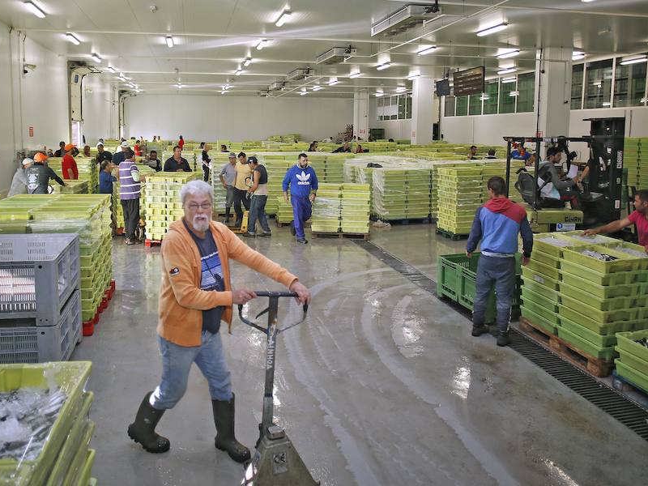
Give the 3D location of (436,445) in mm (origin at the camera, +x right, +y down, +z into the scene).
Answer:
(893, 1603, 4918)

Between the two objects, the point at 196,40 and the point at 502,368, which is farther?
the point at 196,40

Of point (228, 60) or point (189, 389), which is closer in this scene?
point (189, 389)

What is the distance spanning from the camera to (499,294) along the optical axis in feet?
23.8

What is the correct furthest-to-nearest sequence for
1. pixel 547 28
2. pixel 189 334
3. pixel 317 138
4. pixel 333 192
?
pixel 317 138
pixel 547 28
pixel 333 192
pixel 189 334

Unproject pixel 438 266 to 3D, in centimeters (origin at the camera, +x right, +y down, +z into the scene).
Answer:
(166, 35, 901)

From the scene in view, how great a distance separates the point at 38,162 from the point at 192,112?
37607 millimetres

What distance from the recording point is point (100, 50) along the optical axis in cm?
2377

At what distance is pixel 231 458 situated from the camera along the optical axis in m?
4.62

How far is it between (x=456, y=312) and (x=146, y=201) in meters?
7.11

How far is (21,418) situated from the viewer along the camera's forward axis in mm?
2955

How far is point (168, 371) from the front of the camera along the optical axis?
427 cm

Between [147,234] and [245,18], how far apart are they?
7153 millimetres

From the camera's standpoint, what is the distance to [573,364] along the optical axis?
662 centimetres

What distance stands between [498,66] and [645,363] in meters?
24.0

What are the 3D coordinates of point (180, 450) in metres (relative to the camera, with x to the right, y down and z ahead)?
(-1.09, 1.58, 4.74)

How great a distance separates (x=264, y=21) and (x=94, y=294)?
11.8 meters

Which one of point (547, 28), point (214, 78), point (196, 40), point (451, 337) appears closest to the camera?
point (451, 337)

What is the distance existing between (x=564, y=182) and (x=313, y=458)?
280 inches

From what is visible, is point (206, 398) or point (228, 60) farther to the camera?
point (228, 60)

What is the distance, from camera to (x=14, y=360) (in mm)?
5315

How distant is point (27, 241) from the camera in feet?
21.4

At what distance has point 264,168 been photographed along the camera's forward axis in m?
14.1
